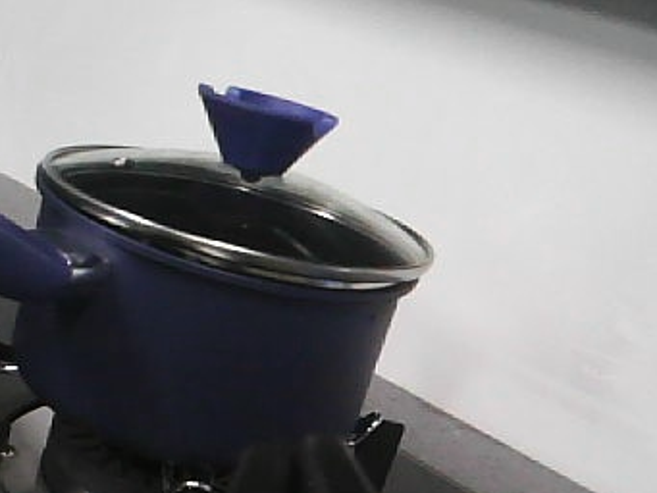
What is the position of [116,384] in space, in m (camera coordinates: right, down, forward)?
(-0.079, 0.051, 0.347)

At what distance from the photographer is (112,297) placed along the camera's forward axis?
34.0 cm

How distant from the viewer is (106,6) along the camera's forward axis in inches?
32.28

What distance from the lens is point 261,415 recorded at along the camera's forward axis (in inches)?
13.94

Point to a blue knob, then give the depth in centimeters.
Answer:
[264, 128], 37.7 centimeters

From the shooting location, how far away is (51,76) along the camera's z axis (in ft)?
2.84

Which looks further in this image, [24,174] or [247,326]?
[24,174]

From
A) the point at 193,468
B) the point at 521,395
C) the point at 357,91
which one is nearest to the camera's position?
the point at 193,468

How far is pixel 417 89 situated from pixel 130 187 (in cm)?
32.6

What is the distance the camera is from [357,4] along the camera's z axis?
0.68 m

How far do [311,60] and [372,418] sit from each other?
0.34 meters

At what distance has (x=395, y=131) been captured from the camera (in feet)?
2.19

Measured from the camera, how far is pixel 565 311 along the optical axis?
0.61 metres

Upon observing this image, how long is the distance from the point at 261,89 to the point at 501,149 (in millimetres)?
207

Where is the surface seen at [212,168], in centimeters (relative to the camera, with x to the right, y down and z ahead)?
(-5.1, -3.4, 41.2)

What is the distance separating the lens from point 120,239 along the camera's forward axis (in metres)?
0.33

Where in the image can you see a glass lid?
[237,222]

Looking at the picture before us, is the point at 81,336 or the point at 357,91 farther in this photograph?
the point at 357,91

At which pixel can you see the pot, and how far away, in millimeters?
(199, 343), 339 millimeters

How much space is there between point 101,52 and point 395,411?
1.382 feet
